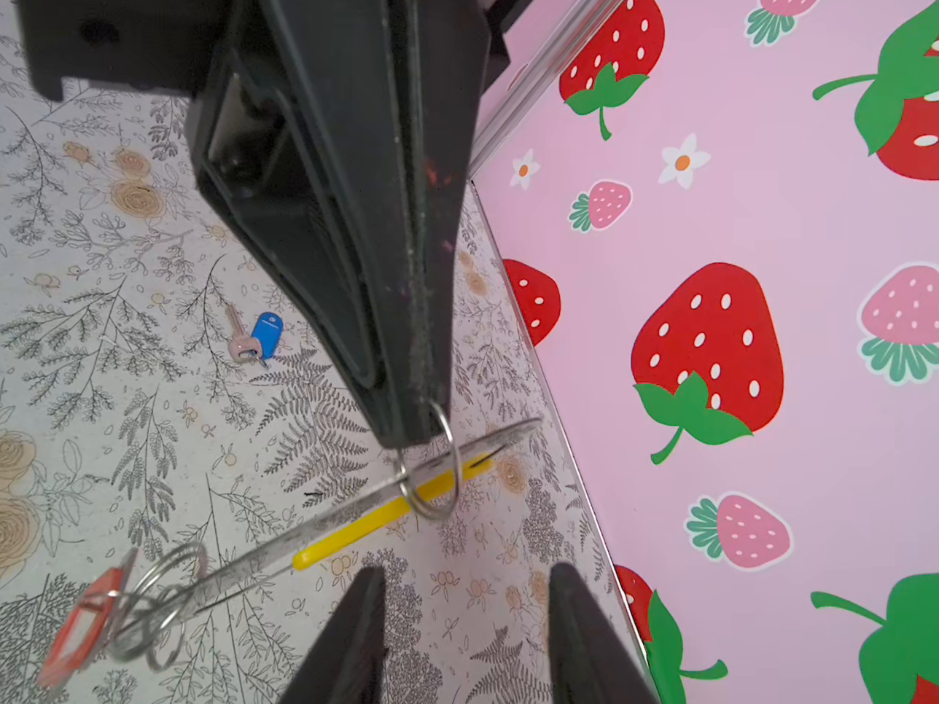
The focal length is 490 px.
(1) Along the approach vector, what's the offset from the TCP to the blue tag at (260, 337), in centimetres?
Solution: Roughly 31.2 cm.
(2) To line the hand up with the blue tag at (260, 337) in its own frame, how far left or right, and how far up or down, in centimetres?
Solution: 17.3 cm to the left, then 11.8 cm down.
